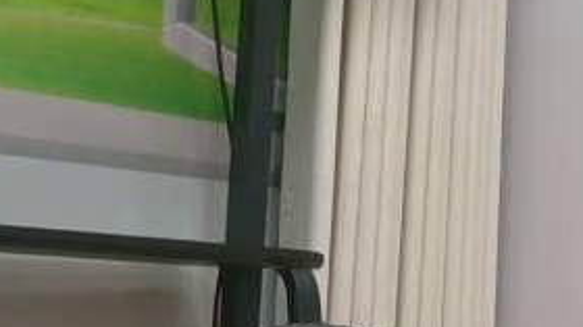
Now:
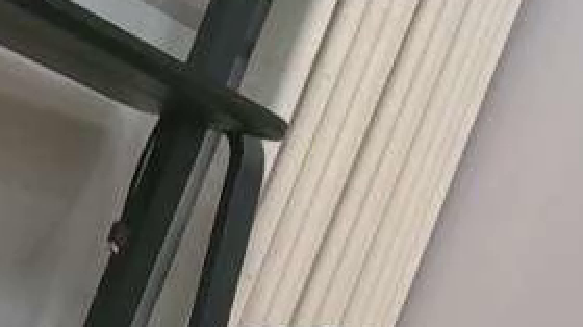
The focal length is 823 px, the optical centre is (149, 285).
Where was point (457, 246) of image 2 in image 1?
[525, 283]
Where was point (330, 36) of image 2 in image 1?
[341, 152]
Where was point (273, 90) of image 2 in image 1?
[308, 213]
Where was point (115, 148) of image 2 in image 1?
[191, 302]
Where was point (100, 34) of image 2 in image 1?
[147, 246]
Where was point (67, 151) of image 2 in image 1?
[153, 317]
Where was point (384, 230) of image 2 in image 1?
[450, 292]
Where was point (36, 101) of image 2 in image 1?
[115, 287]
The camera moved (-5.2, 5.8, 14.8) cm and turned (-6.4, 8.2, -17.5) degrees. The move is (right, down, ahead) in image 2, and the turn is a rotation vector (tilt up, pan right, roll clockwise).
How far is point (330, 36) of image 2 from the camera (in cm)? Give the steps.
Same point in image 1: (341, 152)
Lens distortion: small
Corrected for the turn = (341, 152) rotated by (6.4, -8.2, 17.5) degrees = (269, 108)
Disparity in y = 108 - 36 = 72 px
Pixels from centre = 108 - 285 = -177 px
Depth = (focal length * move down - pixels from centre * move ahead) / disparity = (823 * 5.8 - (-177) * 14.8) / 72 = (4773.4 - (-2619.6)) / 72 = 7393 / 72 = 102.7 cm
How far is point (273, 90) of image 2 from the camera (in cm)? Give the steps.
Same point in image 1: (308, 213)
Lens distortion: small
Corrected for the turn = (308, 213) rotated by (6.4, -8.2, 17.5) degrees = (219, 156)
Disparity in y = 156 - 90 = 66 px
Pixels from centre = 156 - 285 = -129 px
Depth = (focal length * move down - pixels from centre * move ahead) / disparity = (823 * 5.8 - (-129) * 14.8) / 66 = (4773.4 - (-1909.2)) / 66 = 6682.6 / 66 = 101.3 cm
